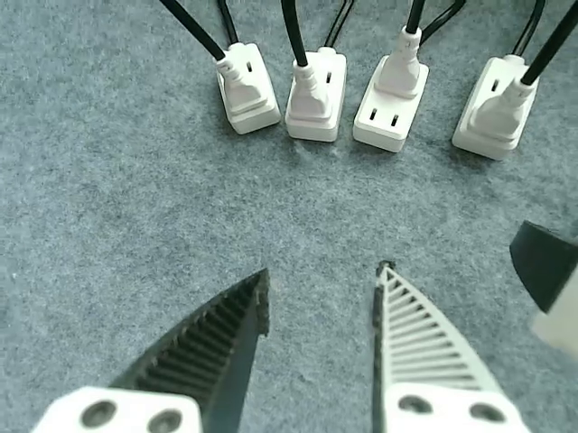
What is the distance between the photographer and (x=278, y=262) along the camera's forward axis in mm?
234

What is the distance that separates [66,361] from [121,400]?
20.3 cm

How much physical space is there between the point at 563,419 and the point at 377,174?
0.497 feet

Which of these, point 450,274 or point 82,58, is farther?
point 82,58

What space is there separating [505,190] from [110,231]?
0.232 metres

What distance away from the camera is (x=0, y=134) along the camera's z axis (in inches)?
11.23

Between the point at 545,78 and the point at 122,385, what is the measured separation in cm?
25.7

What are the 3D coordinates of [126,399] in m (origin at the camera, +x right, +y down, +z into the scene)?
(-0.029, 0.033, 0.074)

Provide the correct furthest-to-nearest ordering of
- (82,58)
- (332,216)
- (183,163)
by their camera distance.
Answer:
1. (82,58)
2. (183,163)
3. (332,216)

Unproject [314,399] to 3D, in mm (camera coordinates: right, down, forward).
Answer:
(14, 96, 215)

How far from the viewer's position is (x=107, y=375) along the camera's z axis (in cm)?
23.7

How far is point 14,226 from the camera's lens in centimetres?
26.8

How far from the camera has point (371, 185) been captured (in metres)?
0.233

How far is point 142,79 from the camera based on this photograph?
27.5 cm

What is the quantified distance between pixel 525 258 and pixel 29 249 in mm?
277

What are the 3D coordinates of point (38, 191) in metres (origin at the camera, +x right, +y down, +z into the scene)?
(-0.165, -0.016, 0.270)

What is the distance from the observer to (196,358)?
0.091 m

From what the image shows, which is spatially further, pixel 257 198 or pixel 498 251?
pixel 257 198

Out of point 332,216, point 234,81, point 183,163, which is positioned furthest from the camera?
point 183,163

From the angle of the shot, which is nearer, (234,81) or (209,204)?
(234,81)

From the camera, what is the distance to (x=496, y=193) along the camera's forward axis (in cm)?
22.1

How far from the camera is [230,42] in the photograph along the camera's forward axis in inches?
10.40

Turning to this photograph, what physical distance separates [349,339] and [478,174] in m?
0.114
